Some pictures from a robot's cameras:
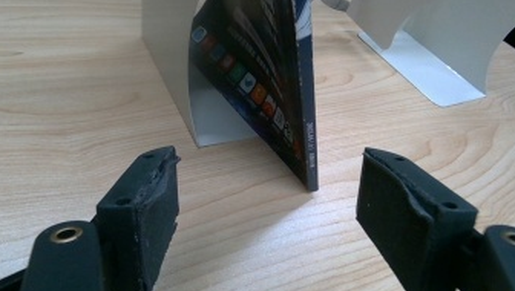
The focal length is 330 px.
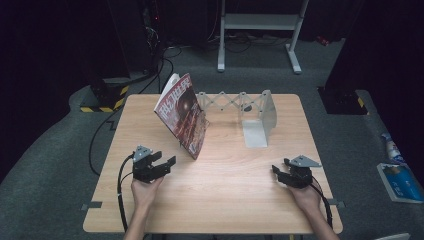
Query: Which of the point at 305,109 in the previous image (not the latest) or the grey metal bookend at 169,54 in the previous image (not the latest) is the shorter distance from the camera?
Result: the point at 305,109 in the previous image (not the latest)
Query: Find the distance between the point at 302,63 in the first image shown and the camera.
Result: roughly 14.0 cm
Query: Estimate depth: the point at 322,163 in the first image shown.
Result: roughly 24.6 cm
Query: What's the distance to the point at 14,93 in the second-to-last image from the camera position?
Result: roughly 21.0 cm
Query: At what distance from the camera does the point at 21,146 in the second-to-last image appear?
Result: roughly 18.6 cm
